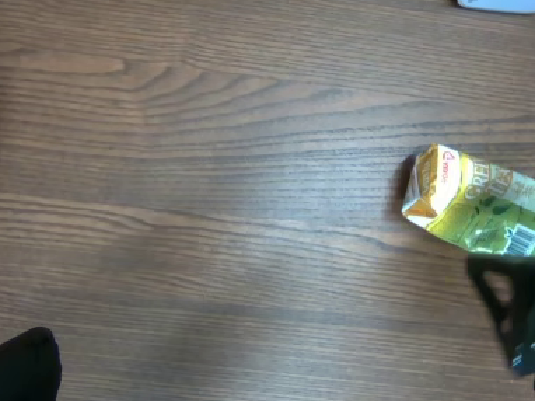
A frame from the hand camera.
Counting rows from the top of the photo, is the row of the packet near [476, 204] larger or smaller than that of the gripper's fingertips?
smaller
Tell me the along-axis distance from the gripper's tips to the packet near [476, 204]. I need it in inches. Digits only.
9
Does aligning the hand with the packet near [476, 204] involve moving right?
yes
